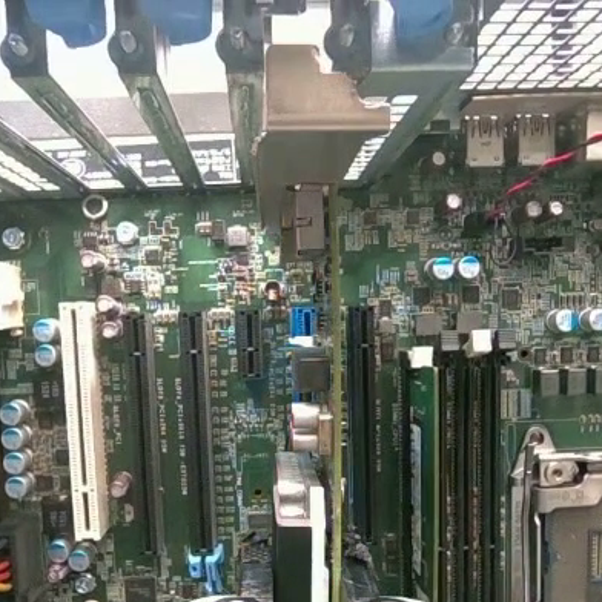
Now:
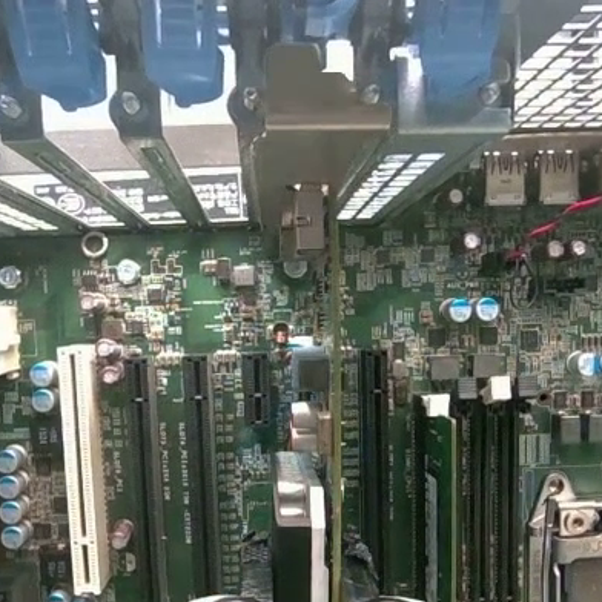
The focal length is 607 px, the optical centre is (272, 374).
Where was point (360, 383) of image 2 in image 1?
[348, 339]
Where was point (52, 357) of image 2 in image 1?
[54, 314]
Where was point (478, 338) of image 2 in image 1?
[461, 297]
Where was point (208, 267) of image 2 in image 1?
[202, 229]
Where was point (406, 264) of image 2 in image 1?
[392, 226]
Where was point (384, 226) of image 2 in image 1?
[371, 189]
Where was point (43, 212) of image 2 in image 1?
[47, 168]
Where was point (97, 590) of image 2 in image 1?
[97, 536]
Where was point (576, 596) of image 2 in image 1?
[556, 545]
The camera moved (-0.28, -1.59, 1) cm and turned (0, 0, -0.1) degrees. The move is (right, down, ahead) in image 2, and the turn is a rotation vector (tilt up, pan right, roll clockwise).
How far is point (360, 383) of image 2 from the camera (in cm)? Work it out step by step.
Same point in image 1: (348, 339)
Lens distortion: small
Without the rotation = (348, 339) rotated by (0, 0, 0.1) degrees = (348, 339)
Parallax in y = 339 - 383 = -44 px
Pixels from centre = 339 - 374 = -35 px
Depth = (focal length · move down - pixels from centre · move ahead) / parallax = (607 · (-1.59) - (-35) · 1) / (-44) = (-965.13 - (-35)) / (-44) = -930.13 / (-44) = 21.1 cm
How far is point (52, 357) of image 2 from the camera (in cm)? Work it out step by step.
Same point in image 1: (54, 314)
Lens distortion: small
Without the rotation = (54, 314) rotated by (0, 0, 0.1) degrees = (54, 314)
Parallax in y = 314 - 357 = -43 px
Pixels from centre = 314 - 374 = -60 px
Depth = (focal length · move down - pixels from centre · move ahead) / parallax = (607 · (-1.59) - (-60) · 1) / (-43) = (-965.13 - (-60)) / (-43) = -905.13 / (-43) = 21.0 cm
